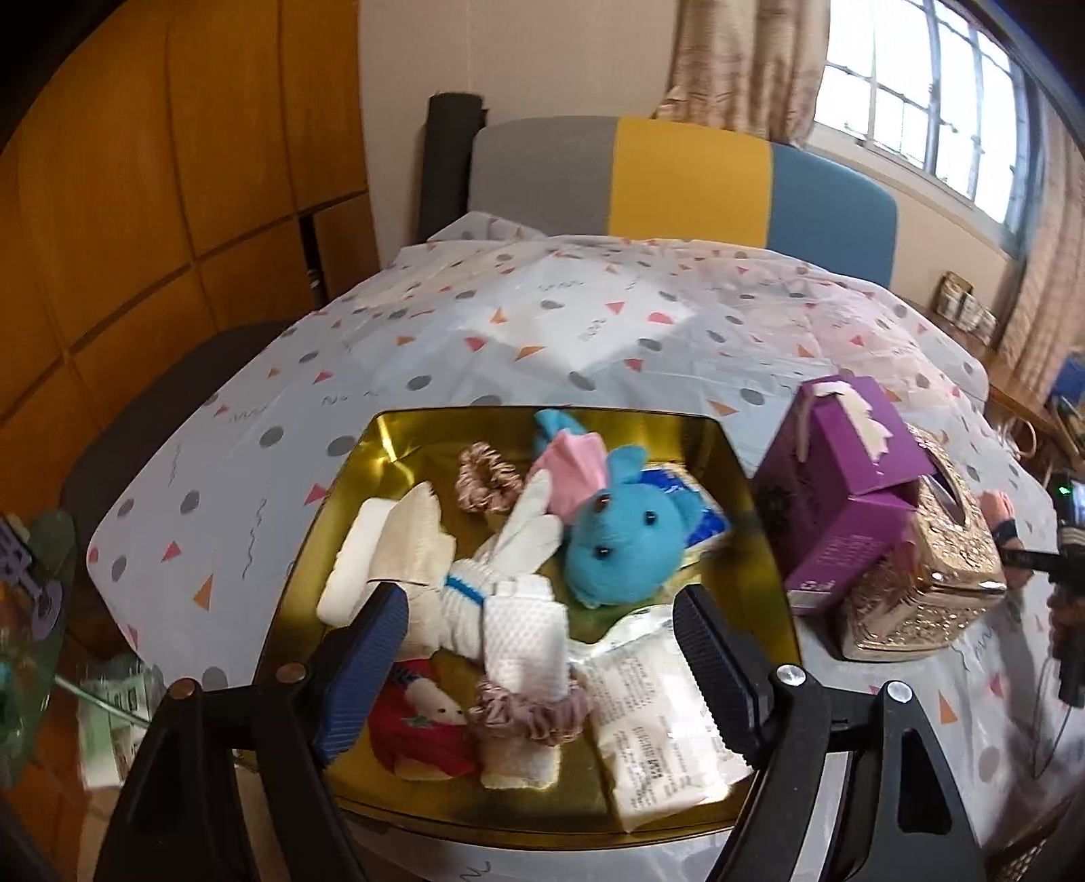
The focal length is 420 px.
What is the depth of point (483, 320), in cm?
52.6
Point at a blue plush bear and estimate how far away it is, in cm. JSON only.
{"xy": [627, 537], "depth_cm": 21.3}
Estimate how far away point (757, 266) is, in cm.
71.9
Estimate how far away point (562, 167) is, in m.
0.81
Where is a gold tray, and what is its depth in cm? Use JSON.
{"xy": [405, 448], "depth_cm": 34.7}
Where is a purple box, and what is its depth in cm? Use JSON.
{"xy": [838, 509], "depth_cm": 17.2}
